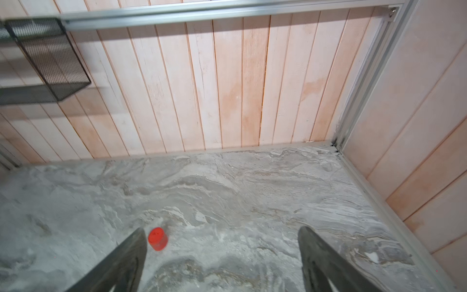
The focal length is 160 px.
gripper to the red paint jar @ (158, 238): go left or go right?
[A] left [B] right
[A]
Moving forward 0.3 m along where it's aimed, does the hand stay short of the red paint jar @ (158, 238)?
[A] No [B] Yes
[A]
